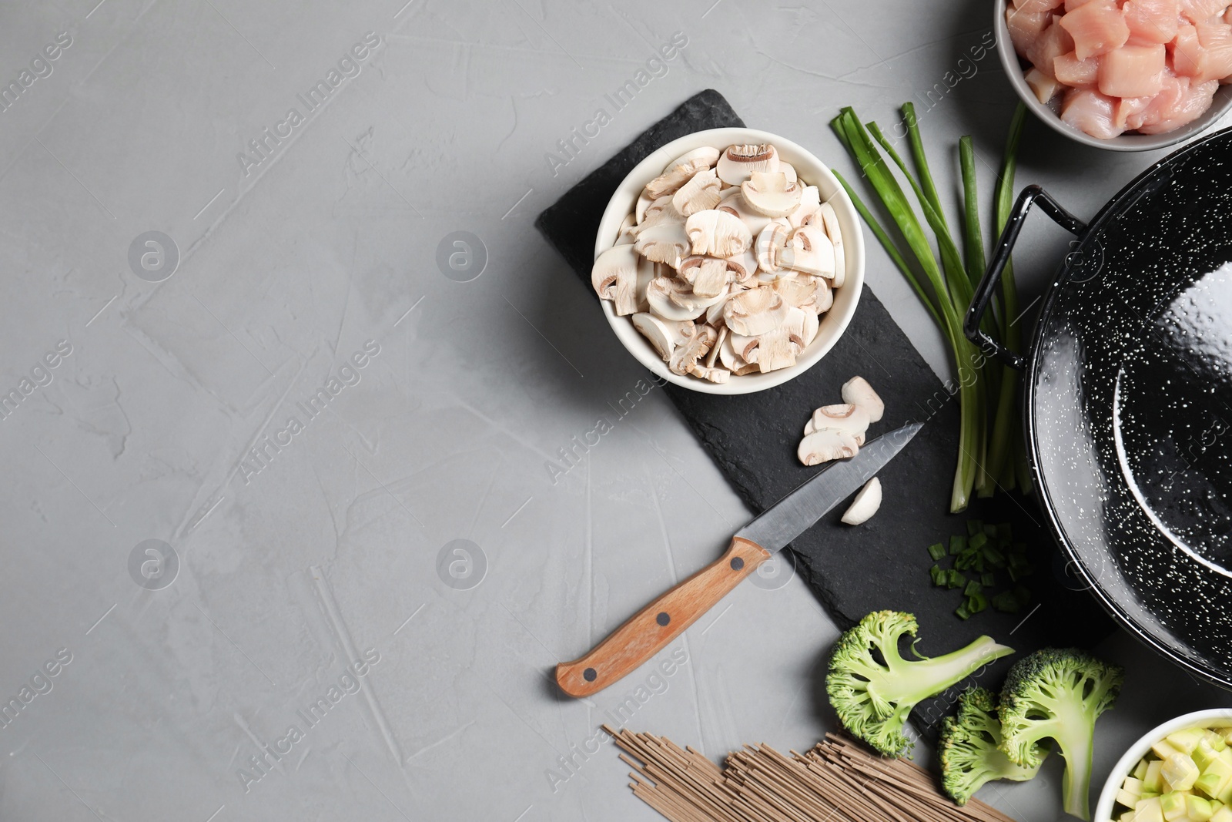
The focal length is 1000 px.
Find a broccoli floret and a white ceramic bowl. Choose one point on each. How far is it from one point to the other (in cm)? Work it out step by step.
Broccoli floret: at (892, 678), depth: about 45.7 cm
White ceramic bowl: at (810, 178), depth: about 41.3 cm
Offset across the image: about 22.3 cm
Depth offset = 45.7 - 41.3 = 4.4 cm
Total distance = sqrt(offset across the image^2 + depth offset^2) = sqrt(22.3^2 + 4.4^2) = 22.7 cm
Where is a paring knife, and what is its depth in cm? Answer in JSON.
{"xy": [728, 568], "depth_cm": 46.5}
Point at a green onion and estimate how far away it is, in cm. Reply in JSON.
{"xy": [949, 283], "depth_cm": 47.1}
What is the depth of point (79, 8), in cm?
50.6
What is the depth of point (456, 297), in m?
0.490
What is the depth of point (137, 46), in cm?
50.4
